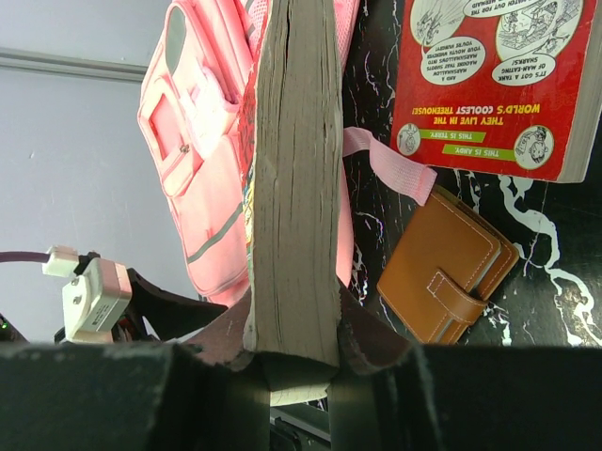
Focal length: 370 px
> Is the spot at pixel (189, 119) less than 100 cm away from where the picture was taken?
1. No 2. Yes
2.
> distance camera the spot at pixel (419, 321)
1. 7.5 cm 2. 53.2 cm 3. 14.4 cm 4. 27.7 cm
4.
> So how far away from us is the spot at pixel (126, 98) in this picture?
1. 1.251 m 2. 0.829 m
2.
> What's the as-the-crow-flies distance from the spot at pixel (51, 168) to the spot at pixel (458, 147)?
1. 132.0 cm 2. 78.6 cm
2.
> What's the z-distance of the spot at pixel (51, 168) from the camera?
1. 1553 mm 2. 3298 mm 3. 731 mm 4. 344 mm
3.
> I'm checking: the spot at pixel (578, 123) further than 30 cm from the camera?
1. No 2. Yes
1.
